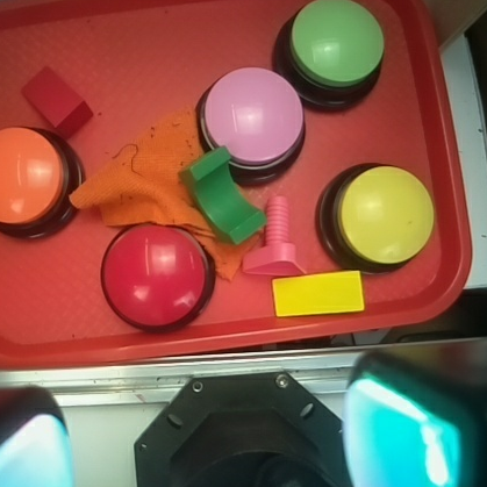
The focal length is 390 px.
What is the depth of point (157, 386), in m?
0.28
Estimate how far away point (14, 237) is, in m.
0.30
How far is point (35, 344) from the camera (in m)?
0.29
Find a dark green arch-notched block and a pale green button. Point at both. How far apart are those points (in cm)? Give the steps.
Dark green arch-notched block: at (221, 195), depth: about 27.3 cm
Pale green button: at (335, 42), depth: about 27.7 cm
Offset across the image: about 14.6 cm
Depth offset = 27.7 - 27.3 = 0.4 cm
Total distance = sqrt(offset across the image^2 + depth offset^2) = sqrt(14.6^2 + 0.4^2) = 14.6 cm
